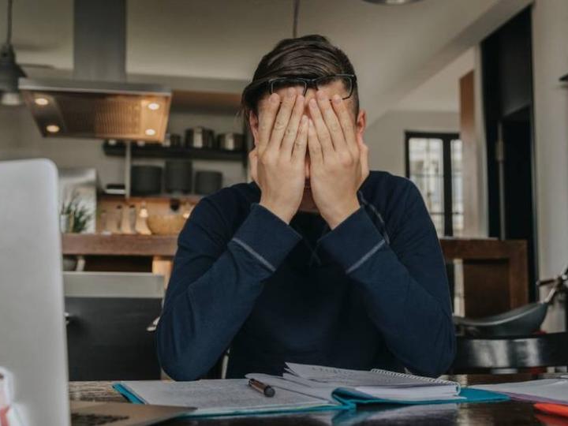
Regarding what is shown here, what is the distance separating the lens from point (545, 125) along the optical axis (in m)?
4.60

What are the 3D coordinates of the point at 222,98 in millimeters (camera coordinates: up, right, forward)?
(1052, -567, 7077)

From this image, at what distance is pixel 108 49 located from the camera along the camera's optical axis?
434 centimetres

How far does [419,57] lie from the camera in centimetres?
616

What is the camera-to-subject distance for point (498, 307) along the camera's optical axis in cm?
404

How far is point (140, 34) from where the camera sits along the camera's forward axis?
5949mm

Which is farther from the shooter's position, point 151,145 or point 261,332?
point 151,145

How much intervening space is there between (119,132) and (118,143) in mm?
2467

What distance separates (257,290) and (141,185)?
6.04 metres

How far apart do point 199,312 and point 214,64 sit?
5.79 m

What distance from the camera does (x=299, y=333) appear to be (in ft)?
4.24

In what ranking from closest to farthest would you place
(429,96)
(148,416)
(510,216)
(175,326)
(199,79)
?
(148,416), (175,326), (510,216), (199,79), (429,96)

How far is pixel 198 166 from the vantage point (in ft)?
24.7

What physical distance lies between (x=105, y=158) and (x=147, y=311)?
523cm

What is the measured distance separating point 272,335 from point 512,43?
465 cm

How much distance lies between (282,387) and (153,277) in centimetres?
169

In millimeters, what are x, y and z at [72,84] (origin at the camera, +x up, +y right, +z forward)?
(673, -1101, 4042)

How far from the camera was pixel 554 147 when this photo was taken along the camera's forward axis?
4.47 m

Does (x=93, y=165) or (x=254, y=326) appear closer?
(x=254, y=326)

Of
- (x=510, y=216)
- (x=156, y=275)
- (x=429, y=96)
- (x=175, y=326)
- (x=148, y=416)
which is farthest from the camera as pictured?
(x=429, y=96)

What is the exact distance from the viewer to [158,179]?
23.3 feet

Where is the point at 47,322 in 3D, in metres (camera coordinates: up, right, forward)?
(-0.07, -0.16, 0.52)
